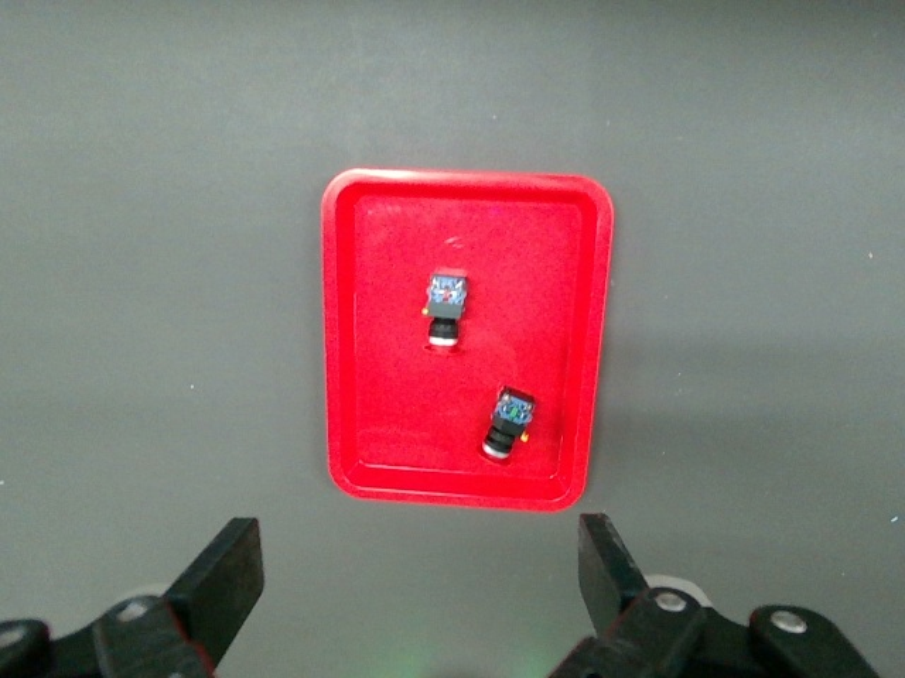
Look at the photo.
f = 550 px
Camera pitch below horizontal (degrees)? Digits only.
76
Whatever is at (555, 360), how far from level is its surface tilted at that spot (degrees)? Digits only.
0
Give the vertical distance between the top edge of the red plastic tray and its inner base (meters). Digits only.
0.023
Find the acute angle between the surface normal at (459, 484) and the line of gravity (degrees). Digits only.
60
